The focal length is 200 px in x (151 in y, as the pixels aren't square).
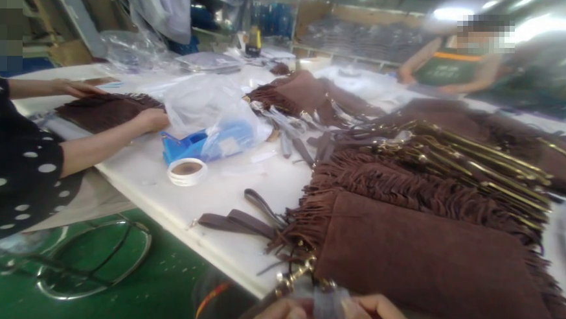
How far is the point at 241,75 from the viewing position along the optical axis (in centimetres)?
114.1

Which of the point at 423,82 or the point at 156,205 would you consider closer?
the point at 156,205

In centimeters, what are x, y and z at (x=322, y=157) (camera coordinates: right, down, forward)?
(10.2, -0.7, 52.6)

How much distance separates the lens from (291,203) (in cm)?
43.1

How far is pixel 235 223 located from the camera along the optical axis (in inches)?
13.88

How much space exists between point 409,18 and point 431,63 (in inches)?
56.64

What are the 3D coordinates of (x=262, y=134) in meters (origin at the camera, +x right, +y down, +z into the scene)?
(-0.057, -0.093, 0.557)

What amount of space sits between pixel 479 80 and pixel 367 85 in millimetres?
1050

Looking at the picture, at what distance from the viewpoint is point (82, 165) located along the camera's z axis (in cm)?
39.1

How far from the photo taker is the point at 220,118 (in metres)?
0.44

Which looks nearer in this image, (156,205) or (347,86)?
(156,205)

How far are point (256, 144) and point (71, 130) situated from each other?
50.6 centimetres

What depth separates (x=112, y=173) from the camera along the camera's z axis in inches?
18.76

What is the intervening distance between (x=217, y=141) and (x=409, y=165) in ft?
1.46

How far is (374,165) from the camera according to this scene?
42.7cm

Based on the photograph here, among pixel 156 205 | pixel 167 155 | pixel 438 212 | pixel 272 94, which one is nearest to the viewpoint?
pixel 438 212

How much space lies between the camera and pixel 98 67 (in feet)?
2.92

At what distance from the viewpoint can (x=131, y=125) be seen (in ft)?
1.52

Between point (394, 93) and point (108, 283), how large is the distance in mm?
1811

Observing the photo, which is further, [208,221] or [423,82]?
[423,82]

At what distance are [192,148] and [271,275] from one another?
364 mm

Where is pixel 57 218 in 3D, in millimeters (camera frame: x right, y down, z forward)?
(-531, 183, 495)

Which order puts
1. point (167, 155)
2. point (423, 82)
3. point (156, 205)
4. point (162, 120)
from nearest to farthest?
point (156, 205), point (167, 155), point (162, 120), point (423, 82)
